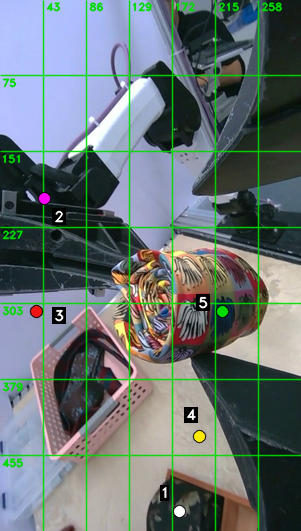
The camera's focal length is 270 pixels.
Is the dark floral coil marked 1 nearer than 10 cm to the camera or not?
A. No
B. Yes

A

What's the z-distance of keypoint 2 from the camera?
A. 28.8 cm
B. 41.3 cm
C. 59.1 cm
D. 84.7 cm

A

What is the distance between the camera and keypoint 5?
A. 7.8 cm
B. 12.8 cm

B

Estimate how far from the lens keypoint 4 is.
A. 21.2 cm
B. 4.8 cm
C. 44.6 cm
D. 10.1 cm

C

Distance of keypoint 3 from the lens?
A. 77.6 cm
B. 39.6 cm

A

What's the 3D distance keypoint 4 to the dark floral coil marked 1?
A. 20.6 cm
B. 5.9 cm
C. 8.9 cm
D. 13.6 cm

D

